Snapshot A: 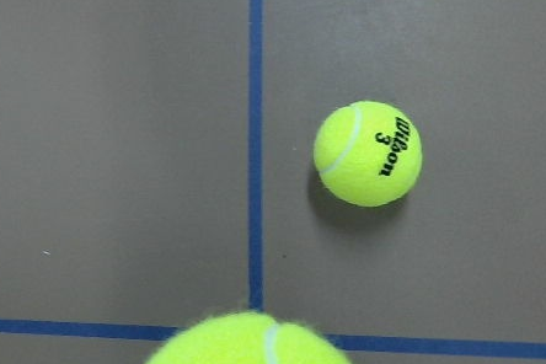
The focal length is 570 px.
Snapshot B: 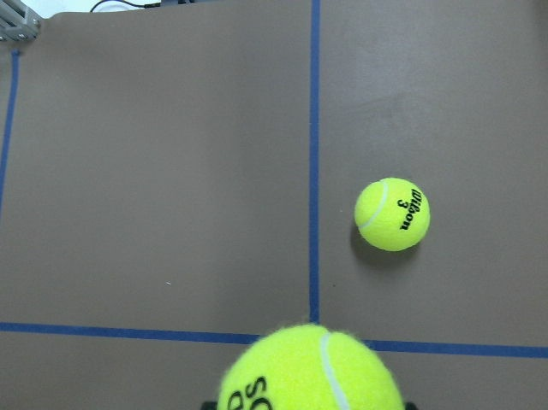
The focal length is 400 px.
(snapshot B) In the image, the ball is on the right.
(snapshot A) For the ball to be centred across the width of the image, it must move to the left.
